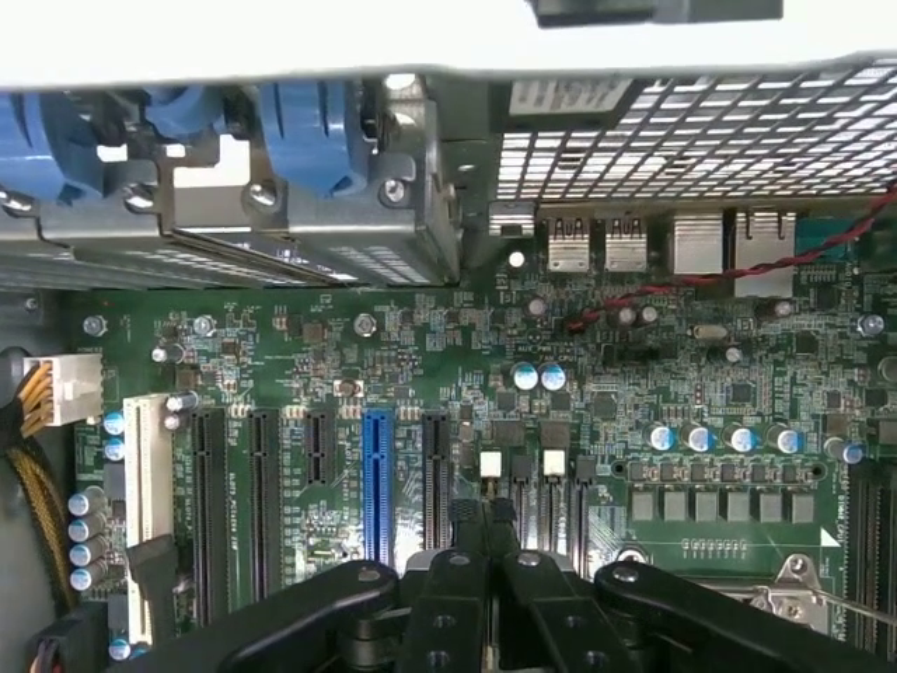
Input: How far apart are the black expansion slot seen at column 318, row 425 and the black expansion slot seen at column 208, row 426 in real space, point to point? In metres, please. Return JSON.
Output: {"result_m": 0.040}
